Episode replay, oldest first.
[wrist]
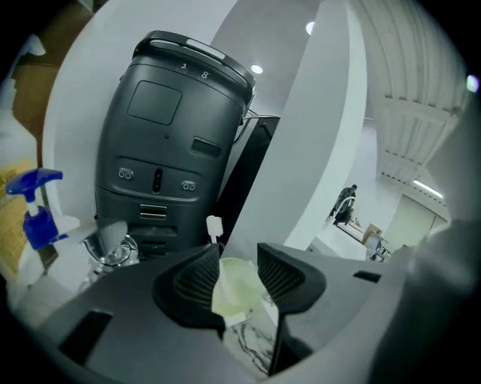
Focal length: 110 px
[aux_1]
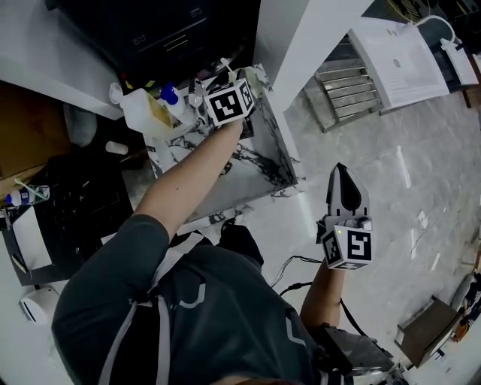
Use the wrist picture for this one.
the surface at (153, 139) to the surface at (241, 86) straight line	37.9 centimetres.
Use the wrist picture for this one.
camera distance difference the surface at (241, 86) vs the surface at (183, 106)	4.7 centimetres.
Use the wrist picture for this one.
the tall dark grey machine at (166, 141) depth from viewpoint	32.4 centimetres.
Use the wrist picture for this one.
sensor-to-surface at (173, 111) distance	29.5 centimetres.
